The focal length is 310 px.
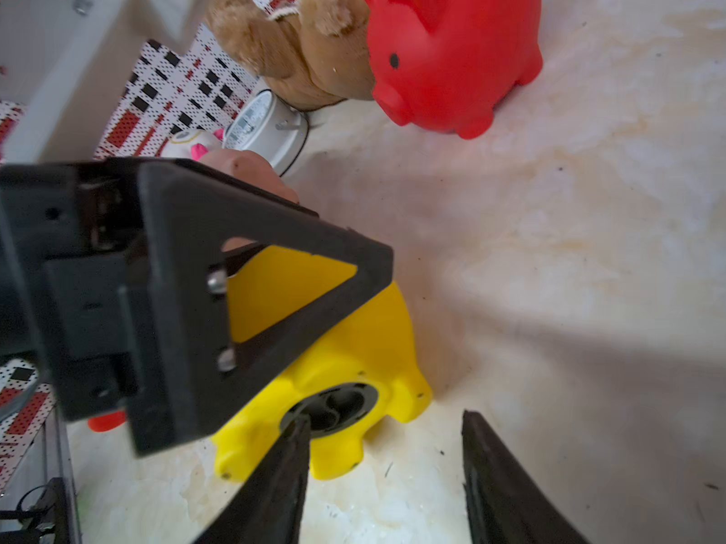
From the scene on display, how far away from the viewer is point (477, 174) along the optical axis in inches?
8.42

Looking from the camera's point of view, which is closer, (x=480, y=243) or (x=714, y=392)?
(x=714, y=392)

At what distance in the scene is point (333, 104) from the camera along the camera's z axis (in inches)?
15.83

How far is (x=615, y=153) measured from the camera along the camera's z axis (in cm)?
16.0

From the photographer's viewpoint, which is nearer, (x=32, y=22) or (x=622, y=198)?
(x=32, y=22)

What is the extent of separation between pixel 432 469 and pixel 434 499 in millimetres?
12

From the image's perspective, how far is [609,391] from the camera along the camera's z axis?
124mm

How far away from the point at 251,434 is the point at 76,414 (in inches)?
2.01

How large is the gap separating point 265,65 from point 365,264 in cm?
30.6

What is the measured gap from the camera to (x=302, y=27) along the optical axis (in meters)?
0.287

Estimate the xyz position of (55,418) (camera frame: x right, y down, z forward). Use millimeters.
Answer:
(-516, 230, 551)

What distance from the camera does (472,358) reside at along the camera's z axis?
16.4 cm

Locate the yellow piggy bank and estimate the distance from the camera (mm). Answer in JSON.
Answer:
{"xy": [363, 338], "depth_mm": 129}

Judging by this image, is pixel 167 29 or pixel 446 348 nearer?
pixel 167 29

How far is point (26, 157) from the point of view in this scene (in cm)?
9.0

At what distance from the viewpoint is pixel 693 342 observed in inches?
4.45

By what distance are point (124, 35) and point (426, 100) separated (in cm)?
15.5

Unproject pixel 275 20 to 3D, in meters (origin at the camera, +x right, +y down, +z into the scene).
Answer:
(-0.088, -0.242, 0.315)
